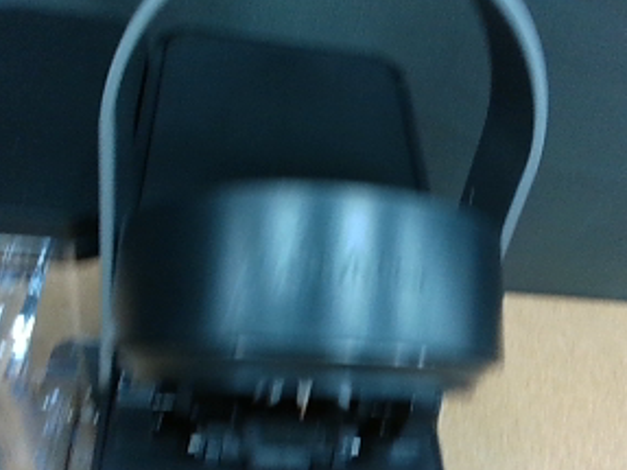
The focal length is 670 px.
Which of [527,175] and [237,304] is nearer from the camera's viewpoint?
[237,304]

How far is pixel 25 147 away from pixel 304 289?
15.8 cm

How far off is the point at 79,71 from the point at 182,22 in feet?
0.517

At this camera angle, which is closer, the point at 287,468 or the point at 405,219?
the point at 405,219

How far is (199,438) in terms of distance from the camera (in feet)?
0.729

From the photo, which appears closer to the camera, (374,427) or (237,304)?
(237,304)

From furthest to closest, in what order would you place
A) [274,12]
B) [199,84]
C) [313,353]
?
[274,12] > [199,84] > [313,353]

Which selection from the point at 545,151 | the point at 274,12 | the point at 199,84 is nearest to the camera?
the point at 199,84

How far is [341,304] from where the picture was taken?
139mm

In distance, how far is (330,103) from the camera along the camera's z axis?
0.990ft

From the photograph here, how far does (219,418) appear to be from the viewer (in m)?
0.220

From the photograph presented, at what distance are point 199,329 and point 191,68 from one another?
184mm

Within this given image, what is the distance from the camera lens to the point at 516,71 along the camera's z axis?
18.3cm

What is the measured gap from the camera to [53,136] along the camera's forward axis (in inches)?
10.06

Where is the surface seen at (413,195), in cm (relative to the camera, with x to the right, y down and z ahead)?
(4.1, -1.6, 27.4)

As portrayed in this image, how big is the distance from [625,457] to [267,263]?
533mm

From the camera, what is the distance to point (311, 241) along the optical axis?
0.141 m

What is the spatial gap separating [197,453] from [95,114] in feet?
0.449

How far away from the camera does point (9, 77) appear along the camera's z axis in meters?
0.270

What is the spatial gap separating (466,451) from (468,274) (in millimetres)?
427

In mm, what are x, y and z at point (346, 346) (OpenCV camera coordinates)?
(7, 23, 138)

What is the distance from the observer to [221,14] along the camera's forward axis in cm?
41.9

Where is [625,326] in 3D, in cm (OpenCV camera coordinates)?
(30.5, 9.0, 65.4)
